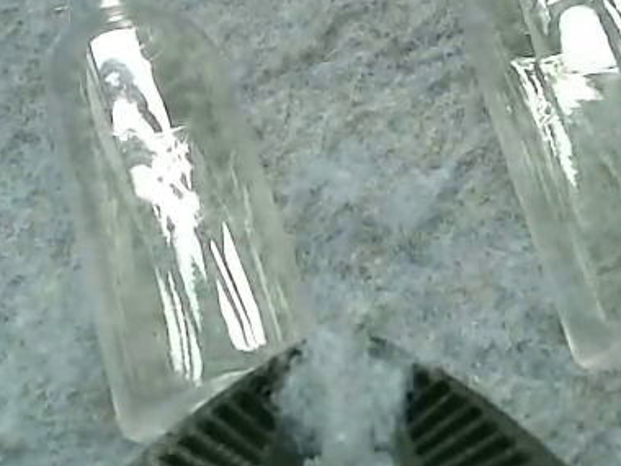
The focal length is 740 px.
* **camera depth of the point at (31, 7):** 224 millimeters
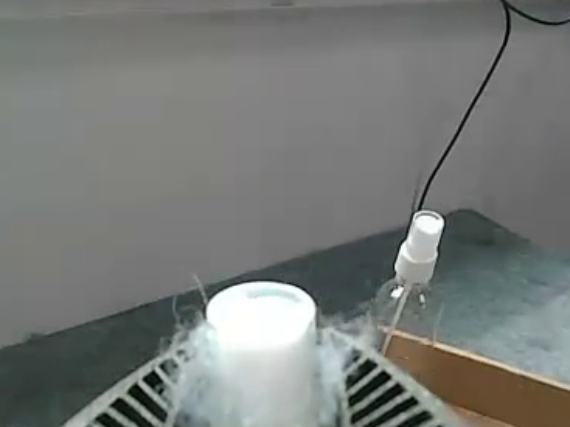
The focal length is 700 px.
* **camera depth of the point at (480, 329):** 567 millimeters
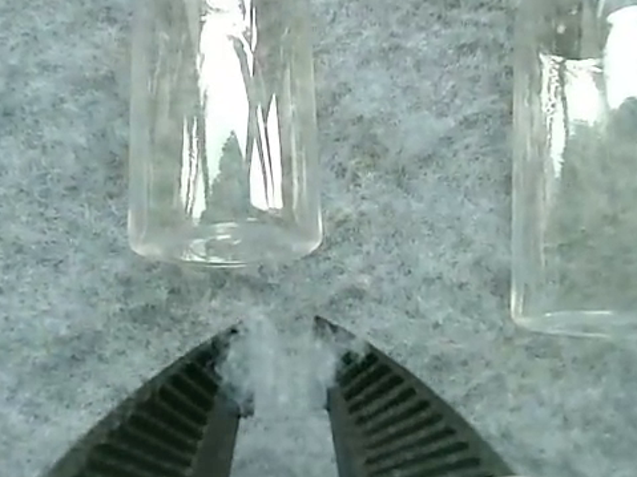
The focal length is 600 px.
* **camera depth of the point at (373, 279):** 153 millimeters
